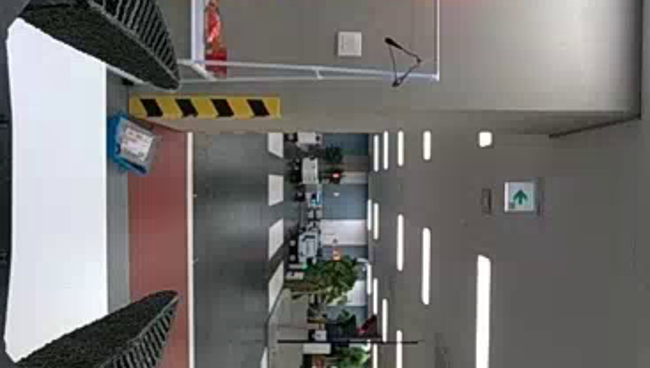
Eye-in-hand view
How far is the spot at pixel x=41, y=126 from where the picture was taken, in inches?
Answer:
14.2 in.
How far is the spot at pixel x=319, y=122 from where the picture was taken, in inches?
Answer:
92.1 in.
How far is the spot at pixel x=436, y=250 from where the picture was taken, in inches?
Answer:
231.1 in.
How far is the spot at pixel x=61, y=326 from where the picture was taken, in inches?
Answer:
15.1 in.
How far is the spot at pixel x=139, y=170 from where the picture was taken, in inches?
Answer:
78.0 in.
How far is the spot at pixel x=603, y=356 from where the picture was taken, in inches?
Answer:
86.9 in.
